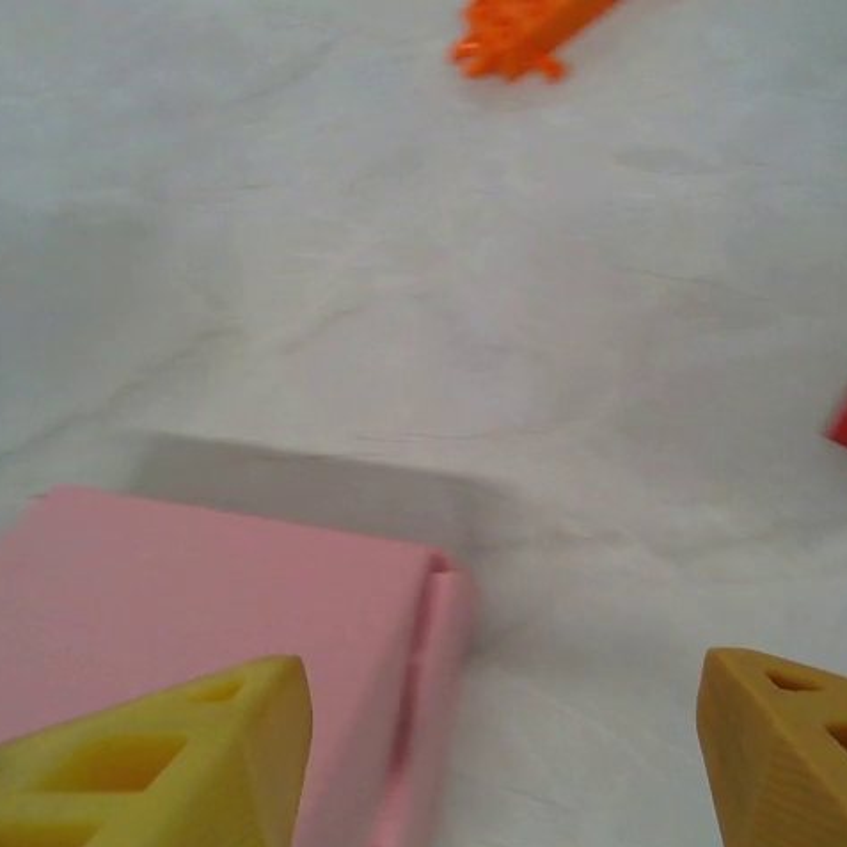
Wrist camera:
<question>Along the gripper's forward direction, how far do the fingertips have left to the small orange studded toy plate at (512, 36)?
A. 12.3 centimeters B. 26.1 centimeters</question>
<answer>B.</answer>
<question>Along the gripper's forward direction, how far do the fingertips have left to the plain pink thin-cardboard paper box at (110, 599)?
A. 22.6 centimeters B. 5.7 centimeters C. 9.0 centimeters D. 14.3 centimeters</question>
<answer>C.</answer>
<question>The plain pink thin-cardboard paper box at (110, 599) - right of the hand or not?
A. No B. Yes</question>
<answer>A.</answer>
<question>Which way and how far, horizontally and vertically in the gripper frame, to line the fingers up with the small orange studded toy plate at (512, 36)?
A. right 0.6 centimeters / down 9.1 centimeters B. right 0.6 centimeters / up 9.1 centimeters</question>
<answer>B.</answer>
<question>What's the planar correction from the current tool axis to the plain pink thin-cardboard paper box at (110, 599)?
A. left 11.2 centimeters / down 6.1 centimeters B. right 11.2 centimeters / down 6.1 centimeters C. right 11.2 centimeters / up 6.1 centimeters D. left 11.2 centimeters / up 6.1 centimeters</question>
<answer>A.</answer>
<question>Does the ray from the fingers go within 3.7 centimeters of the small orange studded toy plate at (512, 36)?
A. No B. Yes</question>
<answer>A.</answer>
